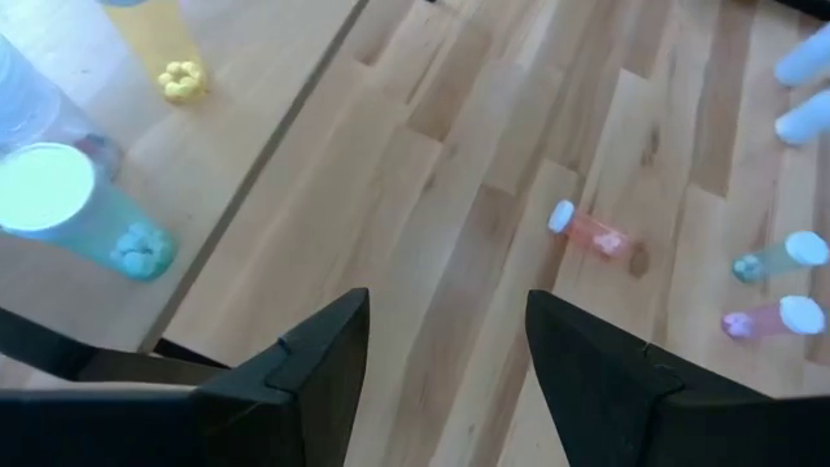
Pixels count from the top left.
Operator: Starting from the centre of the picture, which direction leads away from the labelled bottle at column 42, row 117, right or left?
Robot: Right
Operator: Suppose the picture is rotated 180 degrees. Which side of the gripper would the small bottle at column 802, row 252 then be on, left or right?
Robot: Left
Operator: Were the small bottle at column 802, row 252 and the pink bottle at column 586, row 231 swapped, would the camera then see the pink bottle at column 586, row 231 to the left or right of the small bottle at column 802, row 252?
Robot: Right
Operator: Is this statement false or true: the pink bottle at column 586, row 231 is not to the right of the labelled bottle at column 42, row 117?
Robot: False
